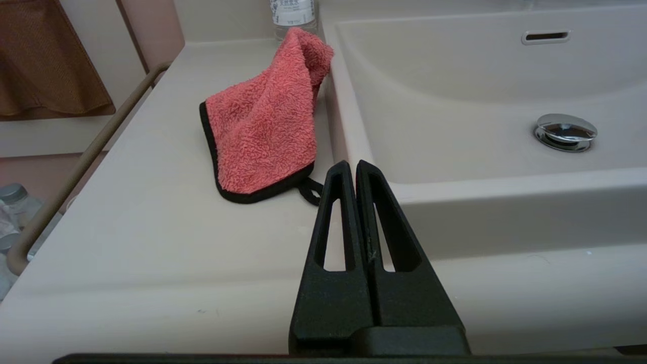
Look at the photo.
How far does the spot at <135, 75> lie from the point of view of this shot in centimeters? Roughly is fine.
58
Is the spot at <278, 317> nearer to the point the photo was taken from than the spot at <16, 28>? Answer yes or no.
Yes
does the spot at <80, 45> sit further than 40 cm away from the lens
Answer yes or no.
Yes
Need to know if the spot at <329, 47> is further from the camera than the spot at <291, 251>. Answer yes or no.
Yes
